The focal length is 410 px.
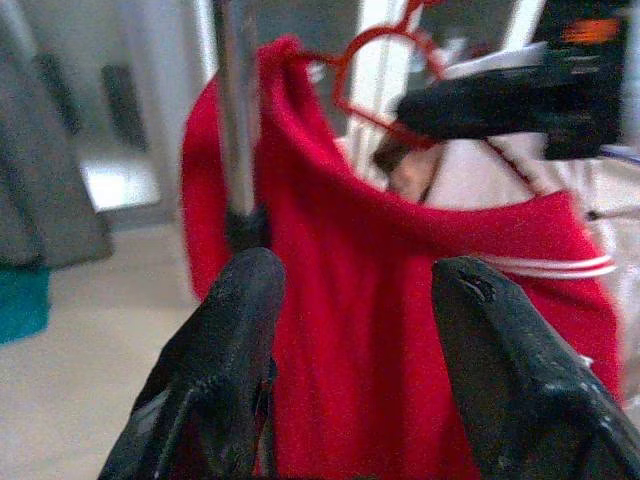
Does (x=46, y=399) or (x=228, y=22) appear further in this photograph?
(x=46, y=399)

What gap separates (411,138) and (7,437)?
95.7 cm

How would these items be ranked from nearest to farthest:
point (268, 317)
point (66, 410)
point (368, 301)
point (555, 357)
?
point (555, 357) < point (268, 317) < point (368, 301) < point (66, 410)

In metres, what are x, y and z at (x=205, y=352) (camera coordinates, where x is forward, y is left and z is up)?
(0.063, 0.019, -0.018)

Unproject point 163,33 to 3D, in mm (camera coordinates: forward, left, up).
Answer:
(809, 324, 413)

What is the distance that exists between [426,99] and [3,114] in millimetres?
920

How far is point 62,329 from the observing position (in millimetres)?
922

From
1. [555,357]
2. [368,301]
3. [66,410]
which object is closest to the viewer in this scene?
[555,357]

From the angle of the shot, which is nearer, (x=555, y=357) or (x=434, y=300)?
(x=555, y=357)

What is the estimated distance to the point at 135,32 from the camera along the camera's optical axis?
907 mm

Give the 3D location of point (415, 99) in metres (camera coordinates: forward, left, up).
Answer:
(0.212, -0.047, 0.073)

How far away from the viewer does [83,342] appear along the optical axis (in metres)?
0.91

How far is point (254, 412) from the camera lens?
0.07 m

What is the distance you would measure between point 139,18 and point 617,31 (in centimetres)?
96.1

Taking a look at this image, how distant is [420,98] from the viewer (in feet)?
0.69

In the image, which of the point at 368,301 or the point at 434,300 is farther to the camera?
the point at 368,301

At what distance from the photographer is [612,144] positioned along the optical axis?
0.17 m

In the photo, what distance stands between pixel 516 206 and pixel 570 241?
3.0 cm

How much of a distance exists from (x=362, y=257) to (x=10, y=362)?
0.95 metres

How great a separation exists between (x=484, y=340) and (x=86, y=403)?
966 millimetres

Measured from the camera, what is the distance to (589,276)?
19.4 cm

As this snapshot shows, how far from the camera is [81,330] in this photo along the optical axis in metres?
0.93

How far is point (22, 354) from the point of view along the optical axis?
2.859ft
